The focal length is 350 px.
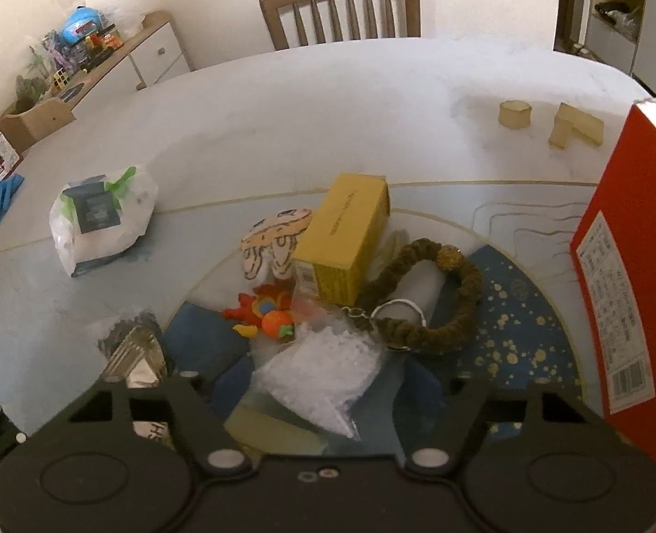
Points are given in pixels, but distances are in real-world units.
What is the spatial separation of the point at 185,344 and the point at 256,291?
0.056 metres

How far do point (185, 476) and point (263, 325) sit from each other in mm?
130

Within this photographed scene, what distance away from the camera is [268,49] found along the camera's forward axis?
981 mm

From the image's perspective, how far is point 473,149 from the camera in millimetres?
244

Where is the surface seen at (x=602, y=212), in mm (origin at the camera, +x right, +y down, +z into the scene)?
(143, -30, 137)

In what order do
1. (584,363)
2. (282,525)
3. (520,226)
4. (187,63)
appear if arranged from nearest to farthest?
(282,525), (584,363), (520,226), (187,63)

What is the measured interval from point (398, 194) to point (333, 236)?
8.4 centimetres

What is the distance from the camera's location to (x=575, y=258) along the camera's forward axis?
173 mm

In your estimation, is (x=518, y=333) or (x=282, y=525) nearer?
(x=282, y=525)

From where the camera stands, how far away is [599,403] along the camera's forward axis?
0.426 ft

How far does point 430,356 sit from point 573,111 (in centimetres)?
26.8

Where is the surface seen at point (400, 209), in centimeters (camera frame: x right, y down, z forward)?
(4.7, -3.8, 22.2)

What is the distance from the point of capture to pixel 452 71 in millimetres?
319

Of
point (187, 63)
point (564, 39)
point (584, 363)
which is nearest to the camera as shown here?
point (584, 363)

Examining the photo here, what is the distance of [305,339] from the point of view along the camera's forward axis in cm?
16.3

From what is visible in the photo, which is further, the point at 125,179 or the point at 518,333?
the point at 125,179

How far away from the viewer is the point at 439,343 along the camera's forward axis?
149 mm

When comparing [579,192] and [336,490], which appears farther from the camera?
[579,192]

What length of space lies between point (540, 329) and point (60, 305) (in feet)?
1.172

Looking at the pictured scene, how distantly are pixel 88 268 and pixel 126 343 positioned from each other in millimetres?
142

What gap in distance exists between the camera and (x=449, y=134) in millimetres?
258

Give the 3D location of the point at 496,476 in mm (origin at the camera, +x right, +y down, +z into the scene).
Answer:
(29, 35, 46)

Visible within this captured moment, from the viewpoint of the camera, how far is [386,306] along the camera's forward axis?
0.606 ft
